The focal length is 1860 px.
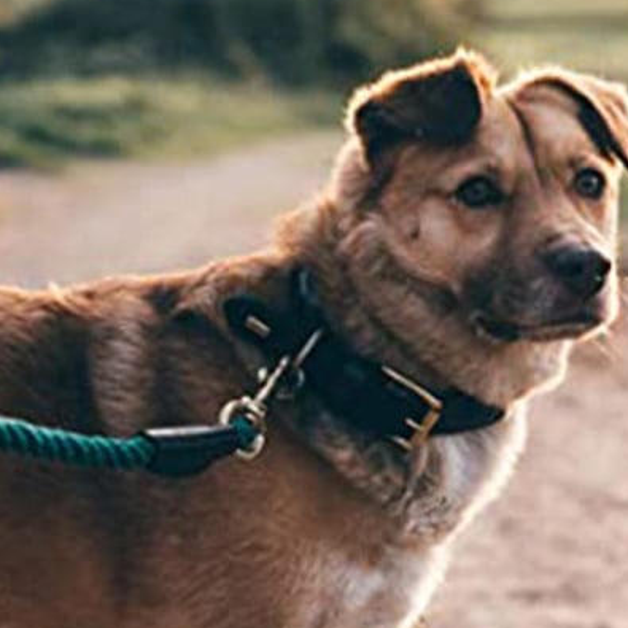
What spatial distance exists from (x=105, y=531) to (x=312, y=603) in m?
0.46

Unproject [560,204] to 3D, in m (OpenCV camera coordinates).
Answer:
(0.57, -0.25, 4.30)

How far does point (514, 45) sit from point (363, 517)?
43.8 m

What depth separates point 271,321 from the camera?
4050 mm

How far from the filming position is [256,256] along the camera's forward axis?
14.0 feet

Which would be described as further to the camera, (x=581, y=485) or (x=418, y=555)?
(x=581, y=485)

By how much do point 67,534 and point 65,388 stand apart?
0.32 meters

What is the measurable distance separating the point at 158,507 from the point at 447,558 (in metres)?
0.71

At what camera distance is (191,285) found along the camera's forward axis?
418 cm

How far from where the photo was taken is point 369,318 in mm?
4147

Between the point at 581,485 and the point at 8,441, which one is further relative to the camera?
the point at 581,485

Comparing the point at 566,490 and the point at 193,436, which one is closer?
the point at 193,436

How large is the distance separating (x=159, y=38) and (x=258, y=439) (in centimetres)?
4462

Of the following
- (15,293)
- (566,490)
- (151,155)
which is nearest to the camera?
(15,293)

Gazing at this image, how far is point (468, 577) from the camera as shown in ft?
24.1

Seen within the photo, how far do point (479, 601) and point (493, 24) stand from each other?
49.6m

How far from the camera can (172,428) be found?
394 centimetres

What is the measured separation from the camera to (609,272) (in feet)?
13.6

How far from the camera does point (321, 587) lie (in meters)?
3.84

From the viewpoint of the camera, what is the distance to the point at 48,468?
12.7ft

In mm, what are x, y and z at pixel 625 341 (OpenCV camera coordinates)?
(2301, 200, 13738)

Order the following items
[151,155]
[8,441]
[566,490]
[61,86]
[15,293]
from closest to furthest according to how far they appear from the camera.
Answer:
[8,441]
[15,293]
[566,490]
[151,155]
[61,86]

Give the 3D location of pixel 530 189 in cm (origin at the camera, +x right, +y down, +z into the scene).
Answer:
(50, -29, 429)
